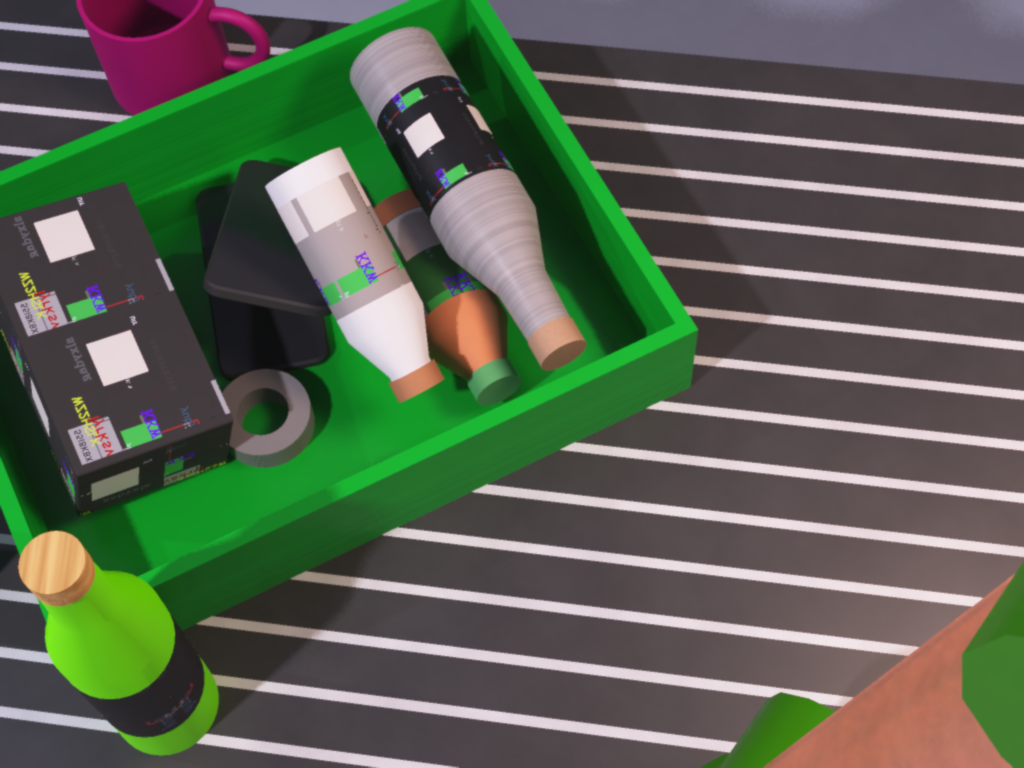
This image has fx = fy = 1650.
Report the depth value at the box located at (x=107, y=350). Approximately 95.0 centimeters
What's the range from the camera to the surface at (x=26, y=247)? Approximately 96.7 centimeters
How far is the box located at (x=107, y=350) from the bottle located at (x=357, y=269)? Approximately 15.3 centimeters
